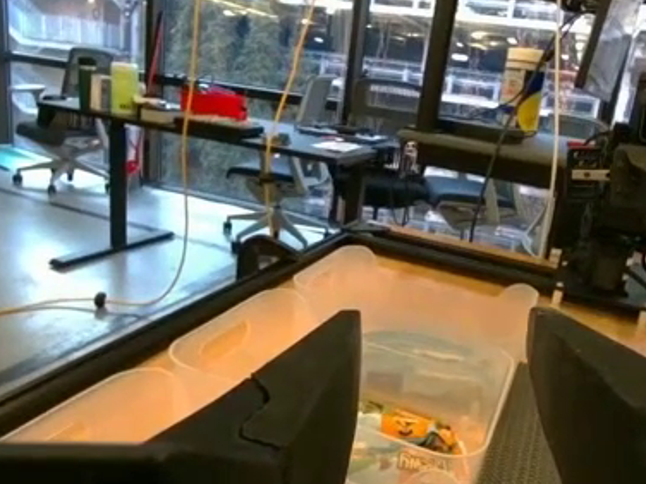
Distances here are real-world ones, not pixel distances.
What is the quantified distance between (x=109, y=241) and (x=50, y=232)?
1.198ft

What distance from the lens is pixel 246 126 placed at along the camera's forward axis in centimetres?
228.6

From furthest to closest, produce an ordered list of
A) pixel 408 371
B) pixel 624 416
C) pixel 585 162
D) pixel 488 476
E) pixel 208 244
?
pixel 208 244 > pixel 585 162 > pixel 408 371 > pixel 488 476 > pixel 624 416

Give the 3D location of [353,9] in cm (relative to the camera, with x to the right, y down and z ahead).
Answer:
(19.3, -144.4, 341.9)

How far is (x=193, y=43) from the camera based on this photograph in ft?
12.348

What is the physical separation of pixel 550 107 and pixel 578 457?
139.8cm

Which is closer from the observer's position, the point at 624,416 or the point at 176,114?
the point at 624,416

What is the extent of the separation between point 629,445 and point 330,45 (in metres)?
3.682

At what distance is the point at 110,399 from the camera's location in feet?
1.388

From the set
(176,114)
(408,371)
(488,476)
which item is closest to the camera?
(488,476)

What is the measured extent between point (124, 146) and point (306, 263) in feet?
7.763

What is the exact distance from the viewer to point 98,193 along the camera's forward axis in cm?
425.0

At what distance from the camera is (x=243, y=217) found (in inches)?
141.93

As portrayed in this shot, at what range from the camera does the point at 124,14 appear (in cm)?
387.4

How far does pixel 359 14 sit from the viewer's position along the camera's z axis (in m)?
3.408

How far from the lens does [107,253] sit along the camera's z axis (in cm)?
312.0

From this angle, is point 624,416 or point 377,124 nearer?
point 624,416

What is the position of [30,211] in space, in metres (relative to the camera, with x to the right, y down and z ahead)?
(-1.829, -0.192, 3.692)

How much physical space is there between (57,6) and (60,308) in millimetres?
2546

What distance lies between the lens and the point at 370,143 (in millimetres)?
2445

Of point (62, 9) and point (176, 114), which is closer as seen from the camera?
point (176, 114)

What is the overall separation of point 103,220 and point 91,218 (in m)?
0.079

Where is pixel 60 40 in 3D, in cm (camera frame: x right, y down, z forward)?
(-183.3, -142.8, 409.5)
